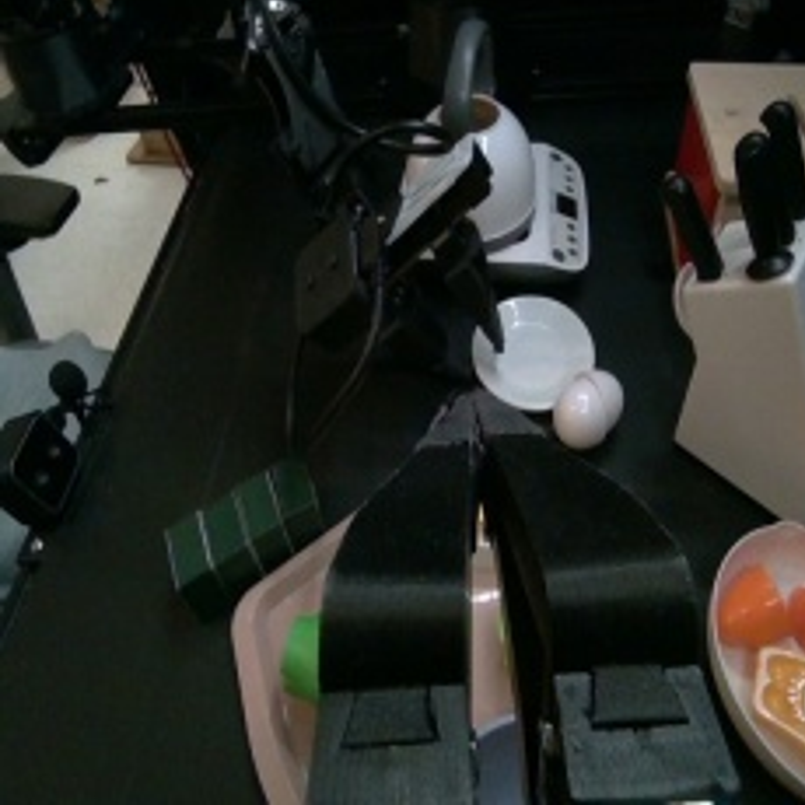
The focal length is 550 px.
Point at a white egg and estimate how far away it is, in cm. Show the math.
Pixel: (586, 411)
Opposite edges: (554, 409), (621, 409)
Size in pixels = 621 - 554 = 67 px
True size ~ 4.6 cm
Depth = focal length * true size / size in pixels = 550 * 4.6 / 67 = 37.8 cm
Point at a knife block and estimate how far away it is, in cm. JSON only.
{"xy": [775, 400], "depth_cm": 32.2}
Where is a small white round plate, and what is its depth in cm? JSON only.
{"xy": [547, 344], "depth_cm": 44.8}
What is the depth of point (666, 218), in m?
0.535
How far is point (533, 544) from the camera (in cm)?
8.3
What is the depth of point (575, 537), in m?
0.082
